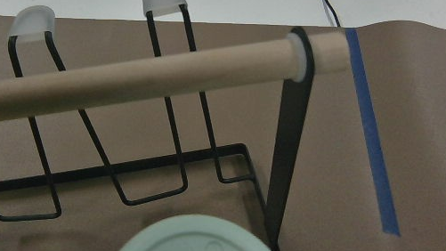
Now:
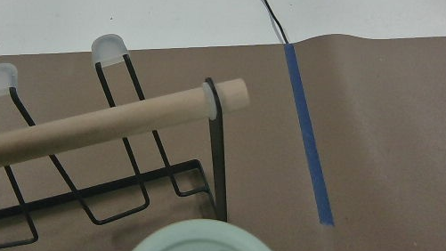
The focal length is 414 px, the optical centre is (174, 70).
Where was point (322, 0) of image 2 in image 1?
out of view
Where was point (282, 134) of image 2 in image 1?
[341, 126]
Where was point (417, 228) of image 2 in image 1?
out of view
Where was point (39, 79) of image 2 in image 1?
[73, 45]
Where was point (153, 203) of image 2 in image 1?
[190, 187]
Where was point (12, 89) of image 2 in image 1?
[47, 33]
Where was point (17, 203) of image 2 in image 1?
[42, 172]
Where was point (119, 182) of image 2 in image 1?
[156, 160]
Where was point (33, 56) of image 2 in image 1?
[68, 20]
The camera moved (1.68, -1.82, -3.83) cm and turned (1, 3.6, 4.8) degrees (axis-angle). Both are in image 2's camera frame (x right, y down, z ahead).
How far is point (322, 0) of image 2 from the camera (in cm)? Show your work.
Same point in image 1: out of view, so can't triangulate
Depth by eye ≈ 64.2 cm
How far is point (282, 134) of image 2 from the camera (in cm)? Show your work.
Same point in image 1: (341, 126)
Lens distortion: small
Corrected for the turn = (341, 126) rotated by (-1, -3.6, -4.8) degrees = (316, 119)
Shift in x = 316 − 282 = 34 px
Pixels from centre = 316 − 174 = 142 px
Depth = (focal length × move right − pixels from centre × move ahead) ÷ shift = (414 × 1.68 − 142 × (-3.83)) ÷ 34 = (695.52 − (-543.86)) ÷ 34 = 1239.38 ÷ 34 = 36.5 cm
